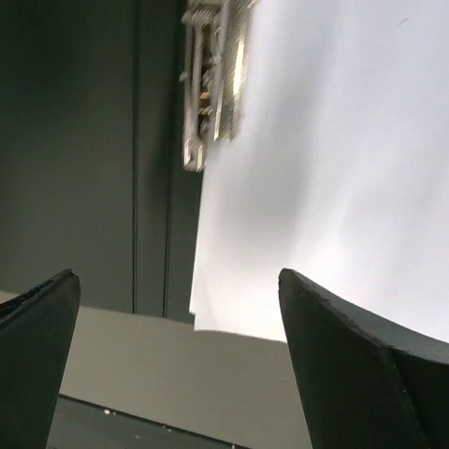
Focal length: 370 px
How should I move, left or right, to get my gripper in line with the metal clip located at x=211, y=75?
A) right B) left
A
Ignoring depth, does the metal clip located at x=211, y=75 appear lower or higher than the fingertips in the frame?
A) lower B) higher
B
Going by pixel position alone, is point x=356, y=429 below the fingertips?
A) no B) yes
B
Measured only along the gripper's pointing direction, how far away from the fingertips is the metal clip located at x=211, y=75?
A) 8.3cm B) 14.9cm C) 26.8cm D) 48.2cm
A
